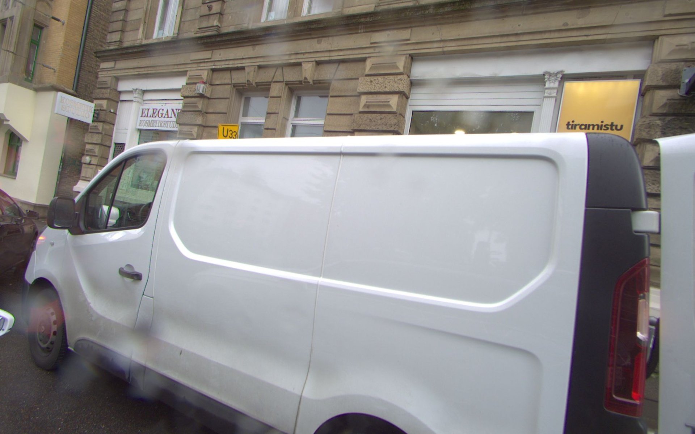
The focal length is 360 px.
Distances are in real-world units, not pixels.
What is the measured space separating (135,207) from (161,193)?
452 mm

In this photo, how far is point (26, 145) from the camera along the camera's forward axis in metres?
13.6

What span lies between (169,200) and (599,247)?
2.25 metres

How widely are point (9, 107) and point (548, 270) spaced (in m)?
18.0

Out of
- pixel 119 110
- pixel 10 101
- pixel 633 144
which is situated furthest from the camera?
pixel 10 101

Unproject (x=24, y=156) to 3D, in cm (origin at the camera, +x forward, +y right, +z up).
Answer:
(1361, -1235, 259)

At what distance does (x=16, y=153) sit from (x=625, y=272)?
66.4 ft

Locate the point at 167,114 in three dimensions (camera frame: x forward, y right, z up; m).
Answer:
(9.93, -5.06, 3.00)

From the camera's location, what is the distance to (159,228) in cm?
227

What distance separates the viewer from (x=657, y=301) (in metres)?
1.17

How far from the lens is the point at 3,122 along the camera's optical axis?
13.1 m

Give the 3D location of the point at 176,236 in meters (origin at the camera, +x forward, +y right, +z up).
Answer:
(2.20, -1.06, -0.06)

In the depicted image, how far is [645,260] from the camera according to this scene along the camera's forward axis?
1115 millimetres

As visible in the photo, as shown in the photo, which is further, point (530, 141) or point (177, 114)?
point (177, 114)

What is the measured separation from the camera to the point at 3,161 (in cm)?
1506

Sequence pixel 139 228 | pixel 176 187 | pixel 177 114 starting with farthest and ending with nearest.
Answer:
pixel 177 114 → pixel 139 228 → pixel 176 187

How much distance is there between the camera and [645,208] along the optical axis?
1.14 metres

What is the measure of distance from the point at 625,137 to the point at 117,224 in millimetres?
3147

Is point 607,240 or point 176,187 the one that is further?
point 176,187

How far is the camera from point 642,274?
3.75 feet

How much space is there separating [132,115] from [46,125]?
5.20 metres

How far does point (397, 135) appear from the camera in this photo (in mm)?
1433

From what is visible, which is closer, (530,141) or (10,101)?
(530,141)
